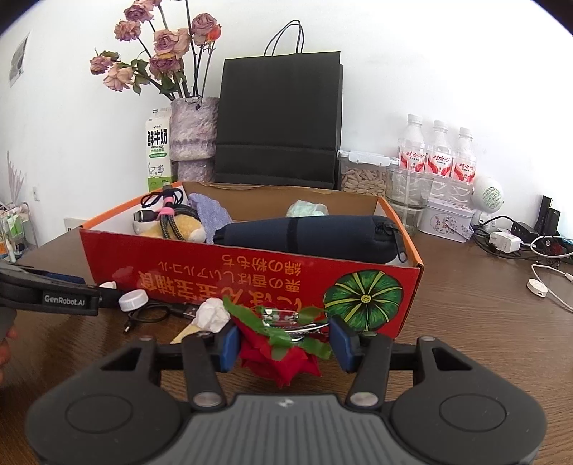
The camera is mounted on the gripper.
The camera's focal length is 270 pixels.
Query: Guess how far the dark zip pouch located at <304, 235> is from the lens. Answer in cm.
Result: Somewhere near 17.6 centimetres.
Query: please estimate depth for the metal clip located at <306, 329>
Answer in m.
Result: It's roughly 0.126 metres from the lens.
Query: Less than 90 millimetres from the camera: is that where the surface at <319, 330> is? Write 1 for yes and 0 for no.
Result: 0
